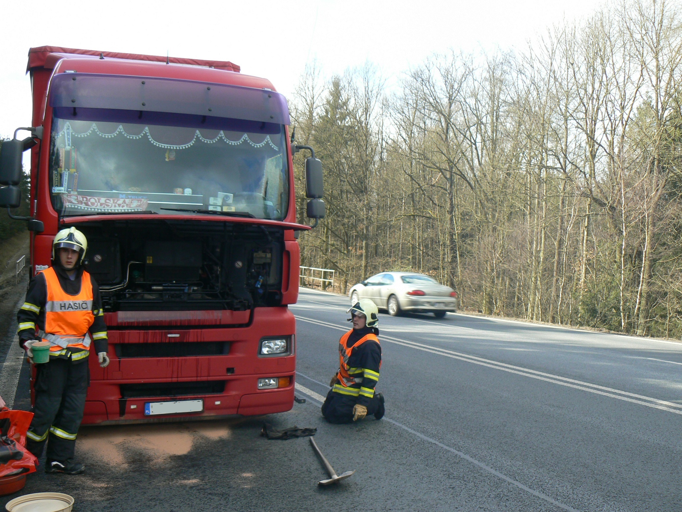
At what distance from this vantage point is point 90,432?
16.7ft

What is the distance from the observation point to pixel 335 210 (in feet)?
117

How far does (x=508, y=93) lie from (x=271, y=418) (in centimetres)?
2763

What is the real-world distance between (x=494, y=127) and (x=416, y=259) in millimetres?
9887

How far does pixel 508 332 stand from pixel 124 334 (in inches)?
426

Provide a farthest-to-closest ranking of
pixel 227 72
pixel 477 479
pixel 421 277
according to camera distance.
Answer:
1. pixel 421 277
2. pixel 227 72
3. pixel 477 479

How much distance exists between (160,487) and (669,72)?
22.9 meters

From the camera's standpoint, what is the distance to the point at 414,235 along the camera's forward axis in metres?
37.0

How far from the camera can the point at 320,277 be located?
36.8 meters

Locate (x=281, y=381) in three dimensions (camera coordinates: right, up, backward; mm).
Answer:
(-527, -1104, -5129)

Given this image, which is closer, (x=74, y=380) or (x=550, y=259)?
(x=74, y=380)

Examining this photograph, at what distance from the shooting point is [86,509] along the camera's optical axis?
3.56 m

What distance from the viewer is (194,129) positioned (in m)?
5.52

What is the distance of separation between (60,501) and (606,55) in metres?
24.7

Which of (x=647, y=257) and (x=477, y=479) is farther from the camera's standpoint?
(x=647, y=257)

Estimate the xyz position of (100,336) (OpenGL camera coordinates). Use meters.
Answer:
(-1.79, -0.60, -4.34)

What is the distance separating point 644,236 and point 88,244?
67.6 ft

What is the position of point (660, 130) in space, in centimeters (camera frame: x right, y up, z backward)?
(1145, 448, -2081)

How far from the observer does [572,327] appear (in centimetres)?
1742

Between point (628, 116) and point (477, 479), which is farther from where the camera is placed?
point (628, 116)

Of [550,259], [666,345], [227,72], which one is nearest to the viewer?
[227,72]

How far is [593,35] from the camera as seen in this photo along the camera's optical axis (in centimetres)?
2311

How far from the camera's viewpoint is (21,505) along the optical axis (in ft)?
10.9
